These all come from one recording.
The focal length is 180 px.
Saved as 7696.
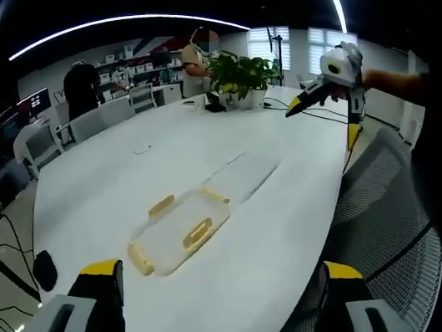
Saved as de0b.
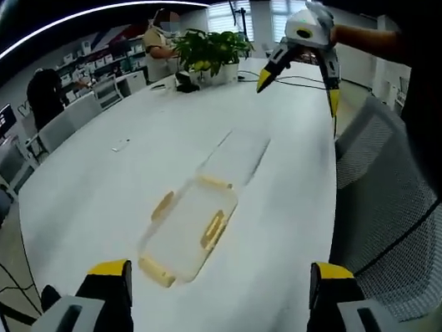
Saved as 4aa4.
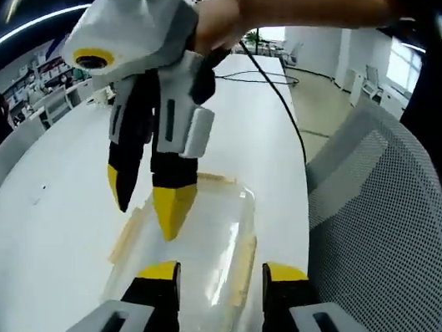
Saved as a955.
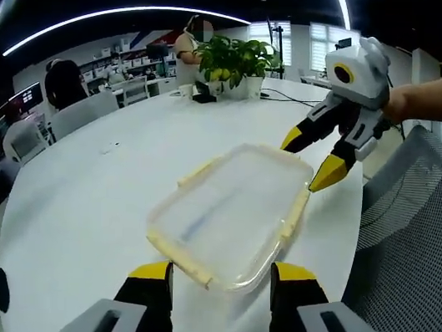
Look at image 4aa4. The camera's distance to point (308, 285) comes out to 0.068 meters.
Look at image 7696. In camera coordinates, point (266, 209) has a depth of 0.315 meters.
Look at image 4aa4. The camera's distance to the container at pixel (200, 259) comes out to 0.190 meters.
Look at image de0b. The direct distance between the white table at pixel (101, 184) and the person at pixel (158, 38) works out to 1.584 meters.
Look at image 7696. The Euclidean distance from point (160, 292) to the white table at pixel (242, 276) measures 0.120 meters.
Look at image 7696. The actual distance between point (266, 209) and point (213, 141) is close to 0.329 meters.
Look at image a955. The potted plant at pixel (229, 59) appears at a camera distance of 0.668 meters.
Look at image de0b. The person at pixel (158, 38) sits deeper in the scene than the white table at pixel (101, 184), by 0.907 meters.
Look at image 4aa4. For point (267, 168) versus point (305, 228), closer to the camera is point (305, 228).
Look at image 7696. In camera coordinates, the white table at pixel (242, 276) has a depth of 0.209 meters.
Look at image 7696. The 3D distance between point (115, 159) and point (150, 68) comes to 5.480 meters.
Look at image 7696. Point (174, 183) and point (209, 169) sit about 0.097 meters from each other.
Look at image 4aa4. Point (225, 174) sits 0.292 meters from the camera.
